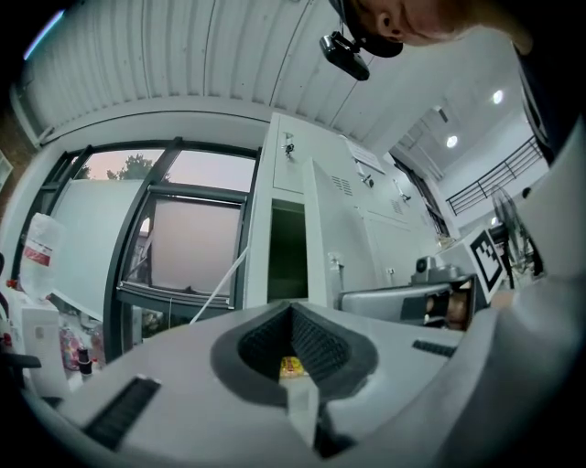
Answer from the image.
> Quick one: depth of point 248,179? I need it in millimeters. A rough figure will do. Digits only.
1254
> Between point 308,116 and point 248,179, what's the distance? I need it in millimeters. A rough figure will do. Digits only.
1009
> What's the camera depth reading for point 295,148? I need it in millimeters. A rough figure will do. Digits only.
390
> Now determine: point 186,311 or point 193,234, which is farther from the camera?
point 193,234
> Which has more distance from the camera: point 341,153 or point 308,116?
point 308,116
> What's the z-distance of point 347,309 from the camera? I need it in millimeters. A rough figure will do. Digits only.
111
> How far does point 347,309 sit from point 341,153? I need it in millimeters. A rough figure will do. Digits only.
561
